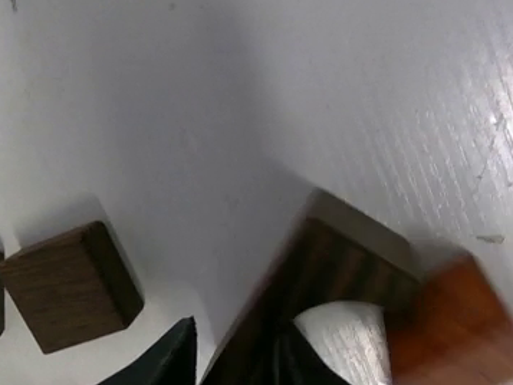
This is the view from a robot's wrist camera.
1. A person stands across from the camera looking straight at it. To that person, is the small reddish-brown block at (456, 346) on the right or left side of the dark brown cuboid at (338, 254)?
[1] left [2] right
1
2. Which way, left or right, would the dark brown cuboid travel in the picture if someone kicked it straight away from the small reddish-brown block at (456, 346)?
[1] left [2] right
1
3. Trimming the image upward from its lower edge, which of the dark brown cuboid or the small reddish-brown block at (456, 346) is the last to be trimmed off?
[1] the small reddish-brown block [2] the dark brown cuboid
2
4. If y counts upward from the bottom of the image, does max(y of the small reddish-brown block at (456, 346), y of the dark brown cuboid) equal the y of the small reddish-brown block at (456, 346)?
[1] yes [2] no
2
